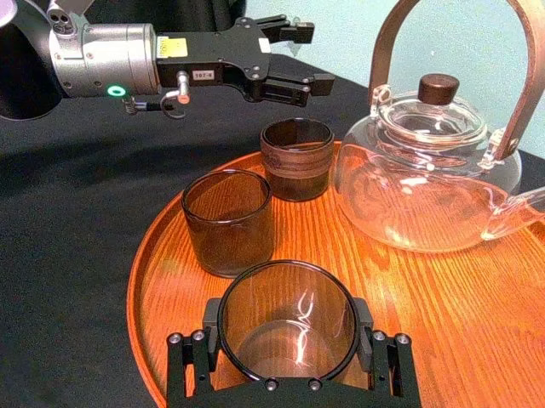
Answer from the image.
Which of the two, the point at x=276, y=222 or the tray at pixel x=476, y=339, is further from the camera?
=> the point at x=276, y=222
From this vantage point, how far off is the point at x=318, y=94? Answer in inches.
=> 11.8 in
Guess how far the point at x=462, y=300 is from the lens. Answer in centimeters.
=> 23.5 cm
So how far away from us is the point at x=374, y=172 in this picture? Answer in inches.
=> 10.1 in
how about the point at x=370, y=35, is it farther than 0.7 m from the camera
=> no
